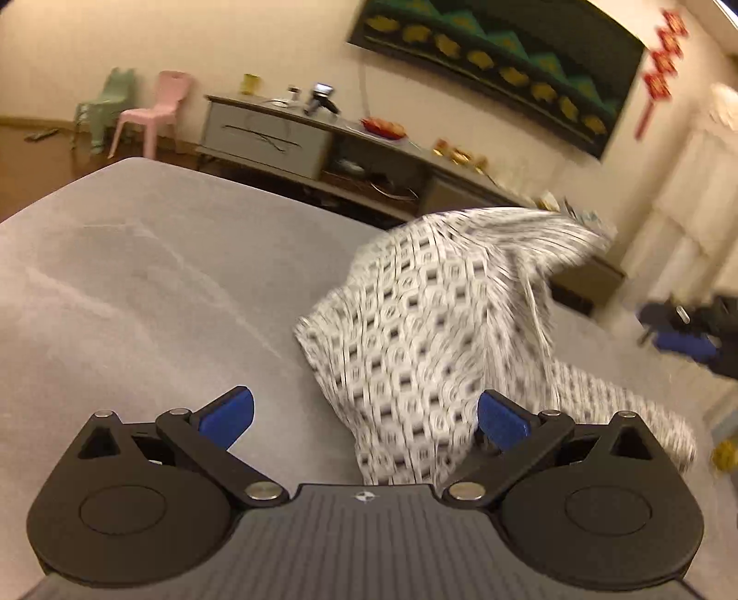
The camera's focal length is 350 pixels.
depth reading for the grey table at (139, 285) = 10.8 inches.
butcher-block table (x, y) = Not in frame.
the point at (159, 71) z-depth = 57.1 inches.
